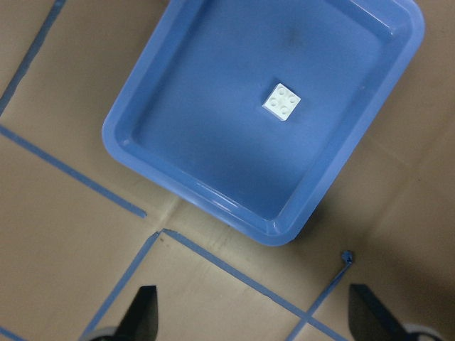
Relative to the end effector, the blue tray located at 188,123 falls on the left.
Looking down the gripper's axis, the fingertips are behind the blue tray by 283 mm.
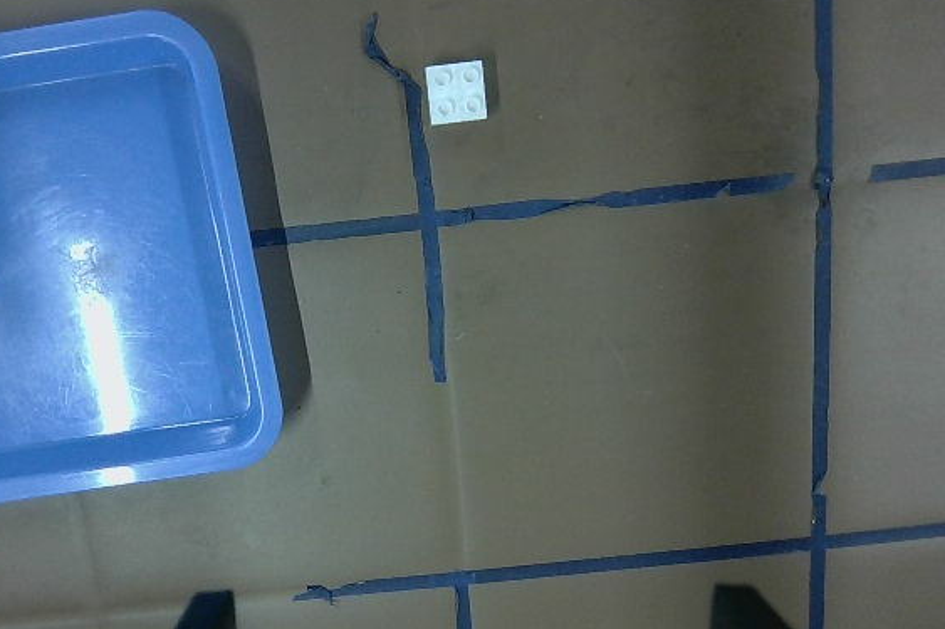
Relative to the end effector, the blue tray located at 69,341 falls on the left.
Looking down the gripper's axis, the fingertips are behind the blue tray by 325 mm.
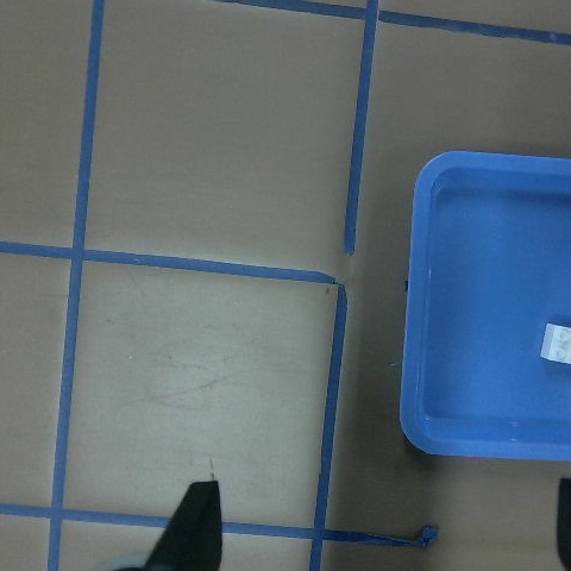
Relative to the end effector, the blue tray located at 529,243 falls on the right.
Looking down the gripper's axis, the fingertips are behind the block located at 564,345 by 334 mm.
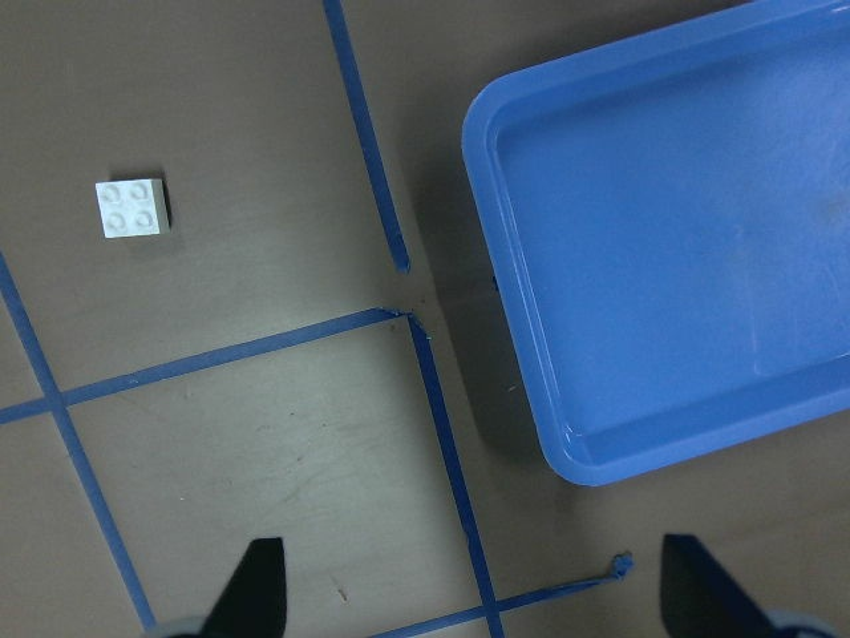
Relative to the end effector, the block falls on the left.
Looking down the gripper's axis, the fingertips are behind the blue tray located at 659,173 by 250 mm.
